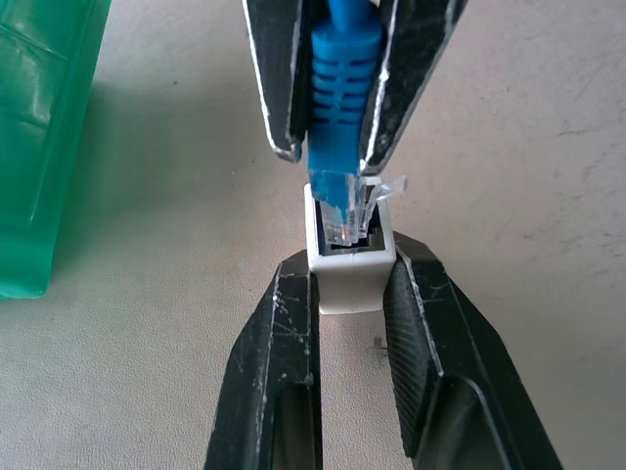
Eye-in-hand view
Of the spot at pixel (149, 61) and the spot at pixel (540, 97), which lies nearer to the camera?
The spot at pixel (540, 97)
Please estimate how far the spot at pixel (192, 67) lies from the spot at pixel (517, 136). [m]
0.125 metres
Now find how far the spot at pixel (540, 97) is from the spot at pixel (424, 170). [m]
0.051 metres
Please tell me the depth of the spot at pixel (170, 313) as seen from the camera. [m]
0.107 metres
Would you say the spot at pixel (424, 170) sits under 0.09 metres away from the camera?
No
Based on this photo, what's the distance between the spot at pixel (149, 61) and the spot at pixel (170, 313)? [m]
0.112 metres
